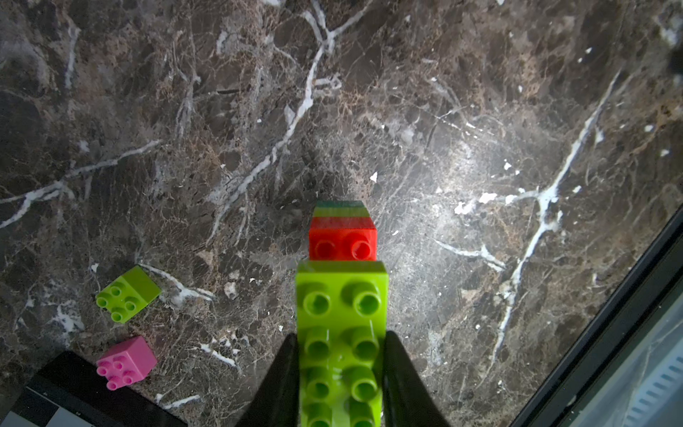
- If this photo were rotated 180 degrees, which would then sit nearer the top edge, the small lime brick at <131, 291> or the small pink brick at <126, 363>?
- The small pink brick.
- If the small pink brick at <126, 363> slid a bit leftward in the camera's view, would the room between it and the gripper become smaller or larger?
- Larger.
- If the items were listed from top to bottom as they appear in the image, would the small pink brick at <126, 363> come before the small lime brick at <131, 291>?
- No.
